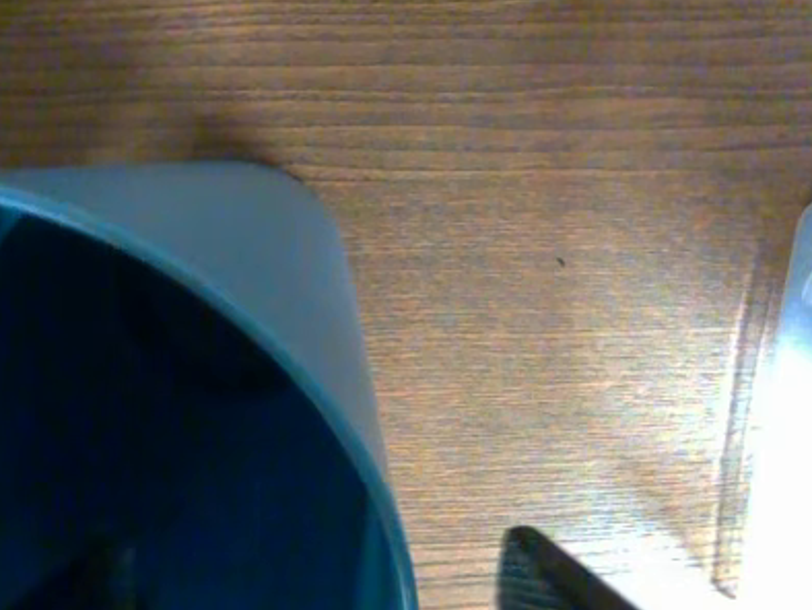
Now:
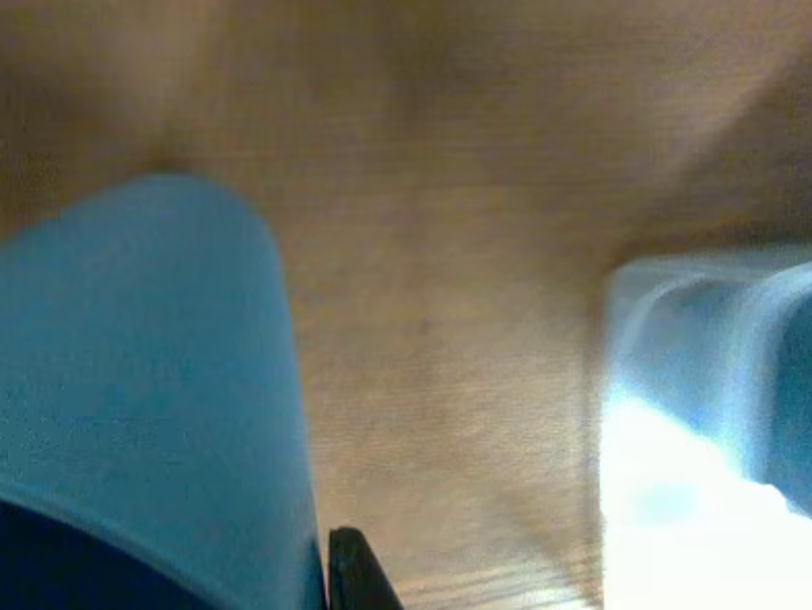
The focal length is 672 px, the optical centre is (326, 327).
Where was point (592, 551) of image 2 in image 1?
[726, 532]
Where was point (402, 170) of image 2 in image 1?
[558, 61]
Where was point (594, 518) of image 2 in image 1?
[736, 495]
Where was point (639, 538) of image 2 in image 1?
[788, 524]
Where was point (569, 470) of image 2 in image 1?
[715, 439]
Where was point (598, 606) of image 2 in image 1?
[727, 594]
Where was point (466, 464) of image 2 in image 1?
[593, 422]
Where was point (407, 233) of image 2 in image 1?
[554, 142]
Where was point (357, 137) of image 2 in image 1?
[505, 16]
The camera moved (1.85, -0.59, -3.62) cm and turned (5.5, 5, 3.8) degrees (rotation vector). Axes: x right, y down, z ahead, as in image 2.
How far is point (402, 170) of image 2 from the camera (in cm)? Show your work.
Same point in image 1: (558, 61)
Lens distortion: small
Without the rotation = (558, 61) rotated by (-5.5, -5, -3.8) degrees = (473, 127)
Shift in x = 473 - 402 = 71 px
Pixels from centre = 473 - 326 = 147 px
Depth = (focal length × move right - pixels from centre × move ahead) / shift = (672 × 1.85 - 147 × (-3.62)) / 71 = (1243.2 - (-532.14)) / 71 = 1775.34 / 71 = 25.0 cm
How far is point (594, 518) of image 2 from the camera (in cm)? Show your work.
Same point in image 1: (736, 495)
Lens distortion: small
Without the rotation = (736, 495) rotated by (-5.5, -5, -3.8) degrees = (681, 530)
Shift in x = 681 - 594 = 87 px
Pixels from centre = 681 - 326 = 355 px
Depth = (focal length × move right - pixels from centre × move ahead) / shift = (672 × 1.85 - 355 × (-3.62)) / 87 = (1243.2 - (-1285.1)) / 87 = 2528.3 / 87 = 29.1 cm
